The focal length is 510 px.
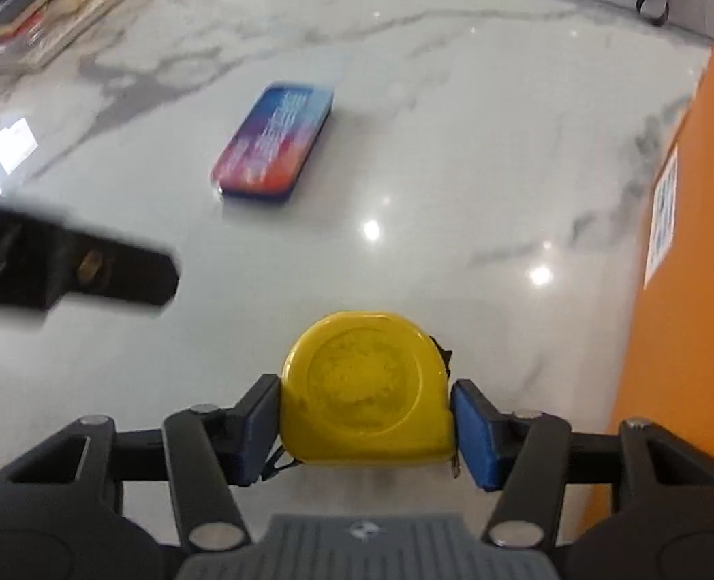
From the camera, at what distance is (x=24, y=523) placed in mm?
51

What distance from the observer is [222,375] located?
20.9cm

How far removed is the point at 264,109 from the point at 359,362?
0.205 metres

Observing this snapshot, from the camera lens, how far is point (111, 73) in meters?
0.360

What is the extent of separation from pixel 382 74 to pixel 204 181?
0.476 ft

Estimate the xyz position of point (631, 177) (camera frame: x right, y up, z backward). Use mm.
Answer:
(162, 65, -266)

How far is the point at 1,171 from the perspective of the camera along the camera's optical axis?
30.0cm

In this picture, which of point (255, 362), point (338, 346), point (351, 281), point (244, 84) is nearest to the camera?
point (338, 346)

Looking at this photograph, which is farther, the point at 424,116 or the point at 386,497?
the point at 424,116

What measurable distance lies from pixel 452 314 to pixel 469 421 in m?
0.110

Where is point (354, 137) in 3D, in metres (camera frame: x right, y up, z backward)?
(-0.002, 0.089, -0.290)

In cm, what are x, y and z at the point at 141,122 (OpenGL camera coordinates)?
(-14.8, 11.3, -31.5)

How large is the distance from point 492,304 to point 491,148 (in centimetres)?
10.7

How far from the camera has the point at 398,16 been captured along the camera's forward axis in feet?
1.254

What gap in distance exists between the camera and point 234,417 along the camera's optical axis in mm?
103

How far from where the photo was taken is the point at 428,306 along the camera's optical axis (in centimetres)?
22.4

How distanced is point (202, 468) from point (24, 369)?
7.74 inches

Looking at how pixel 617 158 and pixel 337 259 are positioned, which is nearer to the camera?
pixel 337 259

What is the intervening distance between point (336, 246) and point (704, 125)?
17.7 centimetres

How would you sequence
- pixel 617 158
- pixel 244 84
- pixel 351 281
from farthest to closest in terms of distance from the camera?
pixel 244 84 → pixel 617 158 → pixel 351 281

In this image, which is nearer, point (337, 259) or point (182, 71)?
point (337, 259)

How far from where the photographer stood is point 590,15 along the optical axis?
389 mm

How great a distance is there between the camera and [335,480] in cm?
18.3
